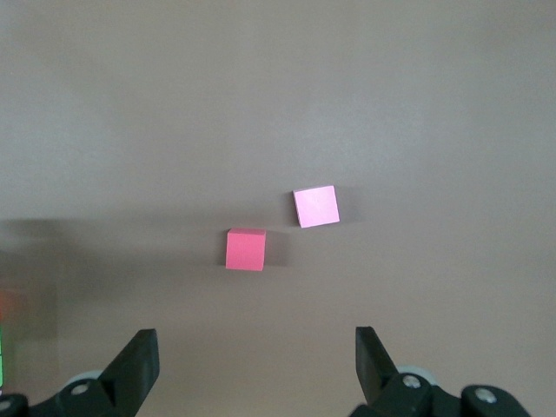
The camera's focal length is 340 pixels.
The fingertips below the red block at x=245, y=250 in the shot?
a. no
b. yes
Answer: b
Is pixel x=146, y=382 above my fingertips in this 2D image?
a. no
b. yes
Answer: a
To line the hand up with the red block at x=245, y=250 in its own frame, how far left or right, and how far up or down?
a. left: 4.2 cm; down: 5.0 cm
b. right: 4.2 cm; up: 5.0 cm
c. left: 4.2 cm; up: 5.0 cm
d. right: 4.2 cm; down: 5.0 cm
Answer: a
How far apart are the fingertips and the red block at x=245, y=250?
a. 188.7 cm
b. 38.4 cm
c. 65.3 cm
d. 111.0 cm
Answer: b
